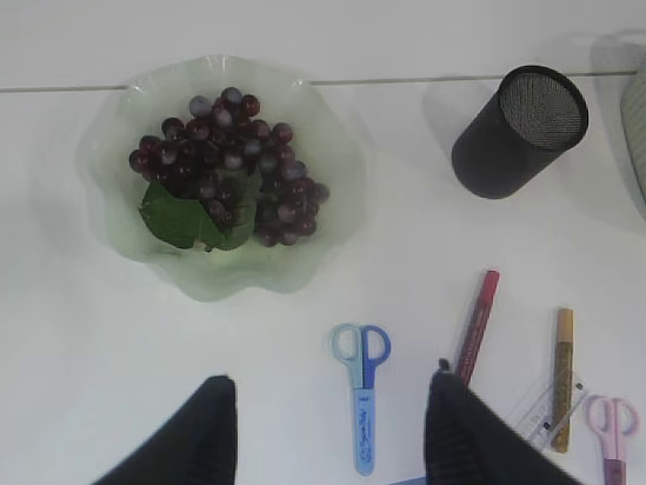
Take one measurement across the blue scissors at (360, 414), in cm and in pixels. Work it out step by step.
Actual size ≈ 12.1 cm
Opposite edges: (360, 326), (360, 473)
Size in the image = 473 - 326 = 147 px
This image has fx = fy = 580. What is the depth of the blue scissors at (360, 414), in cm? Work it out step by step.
Distance from the camera = focal length * actual size / size in the image = 580 * 12.1 / 147 = 47.7 cm
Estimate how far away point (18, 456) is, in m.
0.432
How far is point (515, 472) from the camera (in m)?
0.082
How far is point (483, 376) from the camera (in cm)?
51.8
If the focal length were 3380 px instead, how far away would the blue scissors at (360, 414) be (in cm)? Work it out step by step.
Distance from the camera = focal length * actual size / size in the image = 3380 * 12.1 / 147 = 278.2 cm
